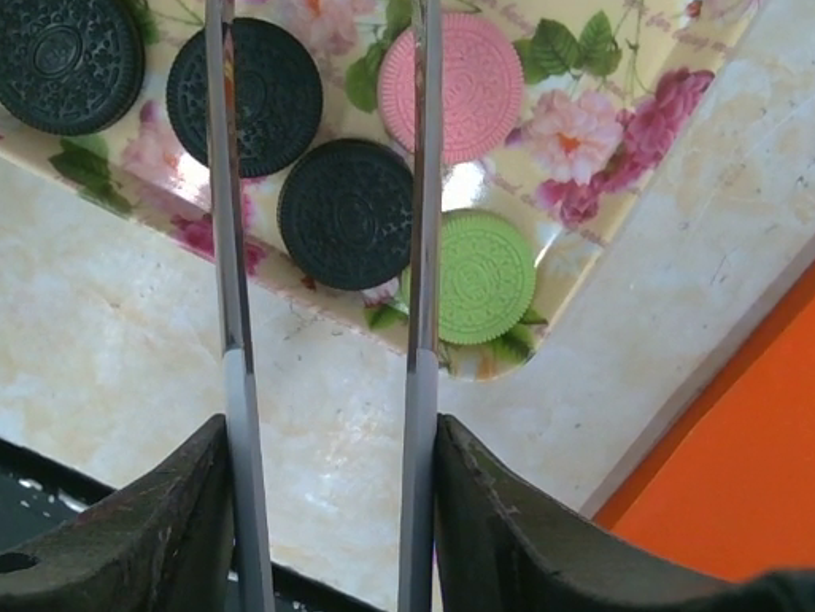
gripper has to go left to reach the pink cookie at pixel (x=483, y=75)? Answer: No
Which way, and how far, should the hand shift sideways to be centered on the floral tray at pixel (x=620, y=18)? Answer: 8.7cm to the right
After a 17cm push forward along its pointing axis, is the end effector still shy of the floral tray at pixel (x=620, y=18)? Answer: No
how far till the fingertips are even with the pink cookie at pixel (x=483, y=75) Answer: 11.5cm
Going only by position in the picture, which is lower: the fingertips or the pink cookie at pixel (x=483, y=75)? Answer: The fingertips
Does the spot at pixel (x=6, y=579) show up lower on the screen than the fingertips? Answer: Yes
